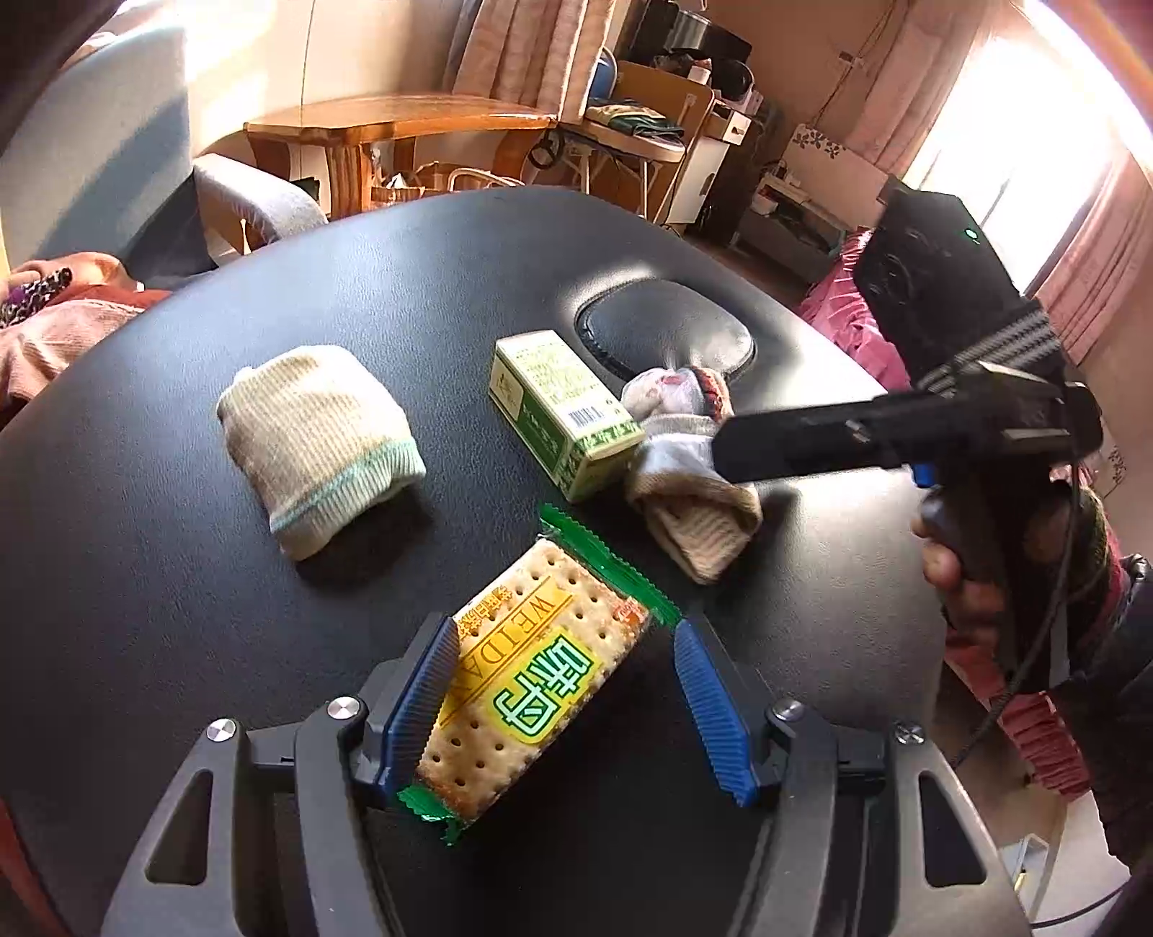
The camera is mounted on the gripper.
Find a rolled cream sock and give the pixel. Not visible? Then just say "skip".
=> [316, 442]
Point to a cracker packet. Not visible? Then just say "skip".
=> [530, 681]
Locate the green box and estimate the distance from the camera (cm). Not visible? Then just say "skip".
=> [563, 411], 17 cm
